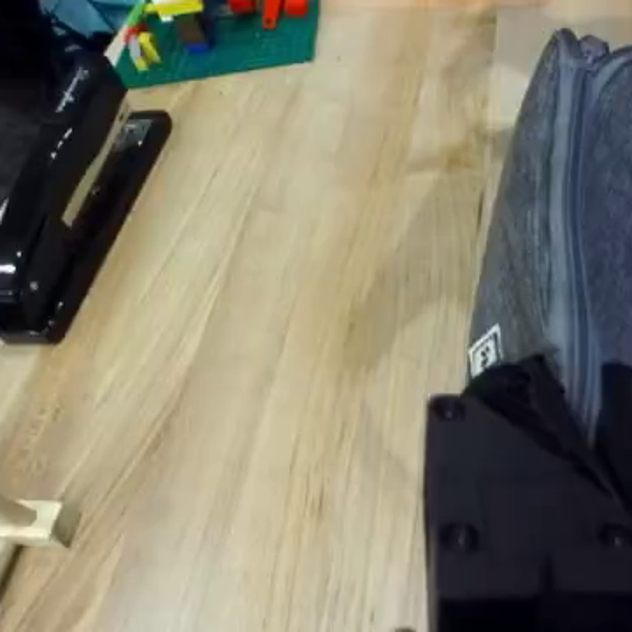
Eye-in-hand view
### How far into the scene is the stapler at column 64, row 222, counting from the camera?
0.355 m

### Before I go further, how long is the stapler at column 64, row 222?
0.169 m

